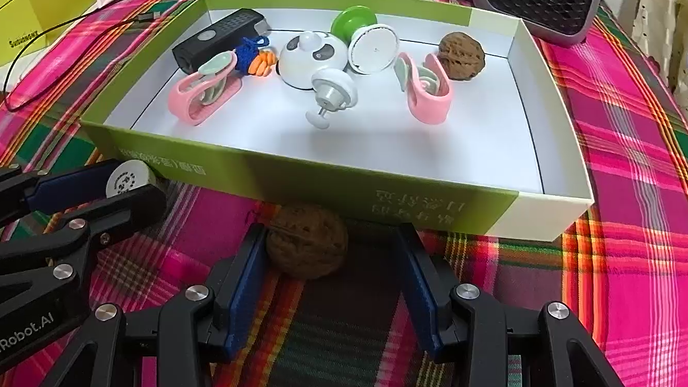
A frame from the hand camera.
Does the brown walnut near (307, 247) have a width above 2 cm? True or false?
True.
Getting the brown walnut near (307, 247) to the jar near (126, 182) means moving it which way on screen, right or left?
Left.
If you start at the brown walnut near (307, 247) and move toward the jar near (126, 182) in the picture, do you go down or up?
Up.
